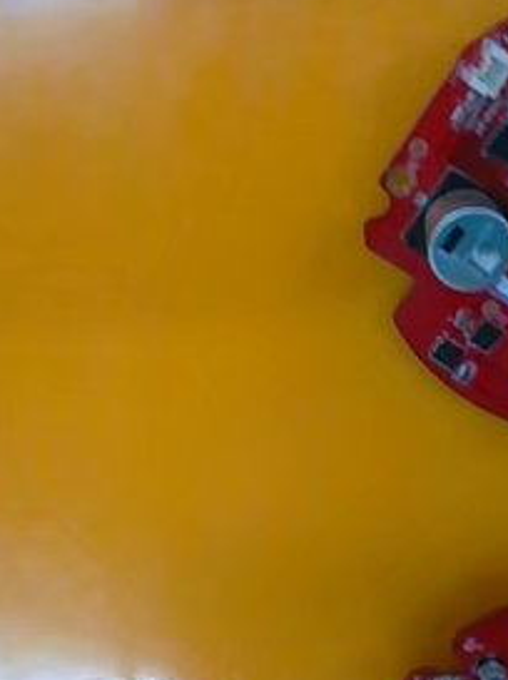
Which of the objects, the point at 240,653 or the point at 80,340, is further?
the point at 240,653

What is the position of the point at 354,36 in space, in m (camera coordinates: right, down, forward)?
(0.019, -0.058, 0.197)

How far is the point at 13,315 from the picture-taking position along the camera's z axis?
0.21 m

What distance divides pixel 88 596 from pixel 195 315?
0.247 feet

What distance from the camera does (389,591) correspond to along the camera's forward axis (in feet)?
0.76

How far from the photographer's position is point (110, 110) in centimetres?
20.0

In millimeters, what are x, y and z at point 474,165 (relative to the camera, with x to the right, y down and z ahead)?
(43, -33, 196)

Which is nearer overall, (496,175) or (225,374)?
(496,175)

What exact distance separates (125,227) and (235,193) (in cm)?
2.4

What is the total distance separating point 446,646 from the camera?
9.32 inches

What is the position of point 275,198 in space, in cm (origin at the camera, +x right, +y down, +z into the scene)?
(0.4, -2.8, 20.5)

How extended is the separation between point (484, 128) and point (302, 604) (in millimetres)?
116

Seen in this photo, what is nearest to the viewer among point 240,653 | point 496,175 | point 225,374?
point 496,175

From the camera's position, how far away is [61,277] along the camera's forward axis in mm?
210

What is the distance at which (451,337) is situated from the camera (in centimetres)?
21.0

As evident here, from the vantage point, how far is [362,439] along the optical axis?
0.22 meters

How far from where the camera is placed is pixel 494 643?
221 mm

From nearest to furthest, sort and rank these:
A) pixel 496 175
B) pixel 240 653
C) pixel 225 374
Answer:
pixel 496 175 < pixel 225 374 < pixel 240 653

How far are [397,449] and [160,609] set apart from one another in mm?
69

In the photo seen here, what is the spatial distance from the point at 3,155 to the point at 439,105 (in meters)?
0.09

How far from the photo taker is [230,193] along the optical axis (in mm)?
205

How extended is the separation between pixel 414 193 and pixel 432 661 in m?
0.12

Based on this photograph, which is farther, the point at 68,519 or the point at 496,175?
the point at 68,519
